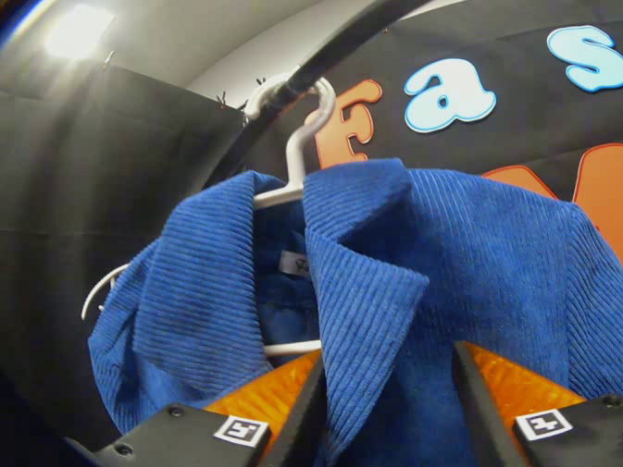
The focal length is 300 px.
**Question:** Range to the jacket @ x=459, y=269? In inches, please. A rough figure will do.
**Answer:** 6 in

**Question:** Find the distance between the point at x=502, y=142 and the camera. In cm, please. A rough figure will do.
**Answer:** 52 cm

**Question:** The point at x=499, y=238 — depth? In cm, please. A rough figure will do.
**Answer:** 14 cm

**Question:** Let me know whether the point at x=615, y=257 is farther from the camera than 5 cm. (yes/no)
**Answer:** yes

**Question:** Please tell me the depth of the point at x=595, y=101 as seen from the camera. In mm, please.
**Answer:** 346 mm

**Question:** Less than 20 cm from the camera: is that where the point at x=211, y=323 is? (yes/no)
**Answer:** yes

